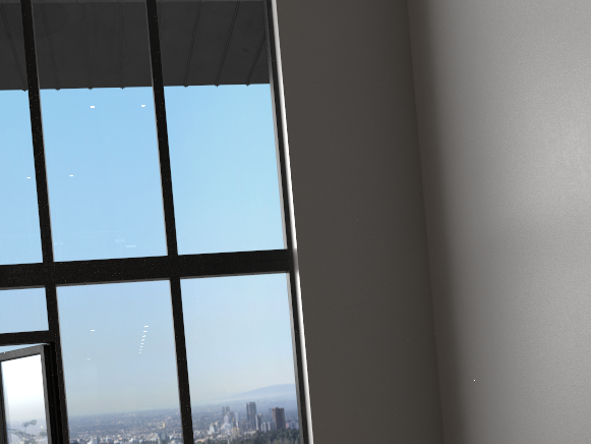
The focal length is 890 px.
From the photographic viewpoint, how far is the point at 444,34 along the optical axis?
6.17 meters

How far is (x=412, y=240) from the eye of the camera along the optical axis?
6.51m

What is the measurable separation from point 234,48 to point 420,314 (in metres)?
2.35

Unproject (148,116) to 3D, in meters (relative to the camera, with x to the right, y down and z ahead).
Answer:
(-1.05, -0.73, 6.61)

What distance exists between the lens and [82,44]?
261 inches

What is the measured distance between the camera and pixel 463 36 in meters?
5.85

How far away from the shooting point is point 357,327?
6.30m

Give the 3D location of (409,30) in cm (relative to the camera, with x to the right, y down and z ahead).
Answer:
(81, -134, 683)

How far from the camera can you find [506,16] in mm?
5253

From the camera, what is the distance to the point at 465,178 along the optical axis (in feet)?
19.1

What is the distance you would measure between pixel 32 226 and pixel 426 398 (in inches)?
119

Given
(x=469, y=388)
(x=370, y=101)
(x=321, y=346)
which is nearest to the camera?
(x=469, y=388)

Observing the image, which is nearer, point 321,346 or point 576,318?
point 576,318

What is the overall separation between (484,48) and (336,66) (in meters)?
1.40

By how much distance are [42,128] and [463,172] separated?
2869 mm

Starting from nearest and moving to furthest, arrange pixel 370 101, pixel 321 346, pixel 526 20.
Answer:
pixel 526 20 → pixel 321 346 → pixel 370 101

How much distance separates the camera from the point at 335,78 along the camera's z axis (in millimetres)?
6649

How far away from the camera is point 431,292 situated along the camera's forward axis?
21.2ft

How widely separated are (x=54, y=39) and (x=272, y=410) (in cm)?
303

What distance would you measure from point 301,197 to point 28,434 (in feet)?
8.53

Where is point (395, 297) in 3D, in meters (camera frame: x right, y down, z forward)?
(0.71, 0.54, 6.40)

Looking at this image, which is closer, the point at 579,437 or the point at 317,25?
the point at 579,437

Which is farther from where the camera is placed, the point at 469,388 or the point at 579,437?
the point at 469,388
